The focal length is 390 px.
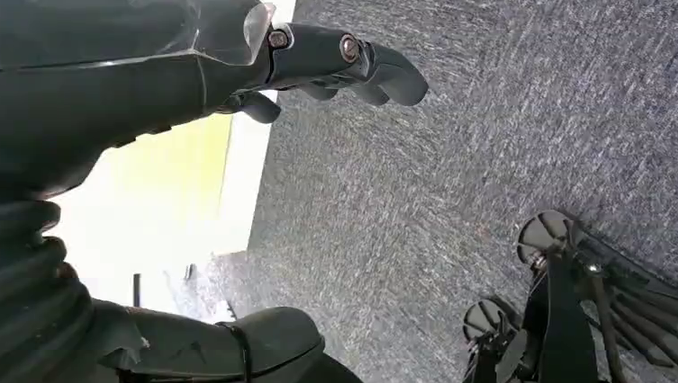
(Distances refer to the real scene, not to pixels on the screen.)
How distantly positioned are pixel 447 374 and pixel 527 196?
0.462 metres

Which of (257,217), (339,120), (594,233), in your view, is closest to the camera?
(594,233)

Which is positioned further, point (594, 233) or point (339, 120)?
point (339, 120)

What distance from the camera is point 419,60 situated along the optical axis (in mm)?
858

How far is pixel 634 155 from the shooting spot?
58.5cm

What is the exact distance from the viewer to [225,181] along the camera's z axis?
58.22 inches

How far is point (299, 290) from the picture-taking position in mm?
1342

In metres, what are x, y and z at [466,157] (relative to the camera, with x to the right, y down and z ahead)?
(0.257, -0.068, 0.800)

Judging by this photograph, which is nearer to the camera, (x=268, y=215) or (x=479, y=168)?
(x=479, y=168)

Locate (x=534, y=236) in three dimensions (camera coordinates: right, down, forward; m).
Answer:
(0.334, 0.078, 0.681)

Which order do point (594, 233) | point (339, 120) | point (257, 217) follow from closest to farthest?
point (594, 233), point (339, 120), point (257, 217)

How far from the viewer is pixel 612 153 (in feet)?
1.986

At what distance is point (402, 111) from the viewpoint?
2.990ft

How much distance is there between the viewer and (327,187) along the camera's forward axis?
1.157 metres

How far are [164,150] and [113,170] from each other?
0.554ft

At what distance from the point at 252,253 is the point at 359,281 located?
0.637m

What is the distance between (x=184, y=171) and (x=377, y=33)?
2.734ft

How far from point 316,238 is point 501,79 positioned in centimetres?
71.8

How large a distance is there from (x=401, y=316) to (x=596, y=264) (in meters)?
0.513

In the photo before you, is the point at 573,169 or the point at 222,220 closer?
the point at 573,169

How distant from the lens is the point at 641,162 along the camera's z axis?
0.578 metres

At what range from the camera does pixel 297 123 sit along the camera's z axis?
4.035ft

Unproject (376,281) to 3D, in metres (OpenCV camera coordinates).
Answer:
(0.100, 0.241, 1.046)
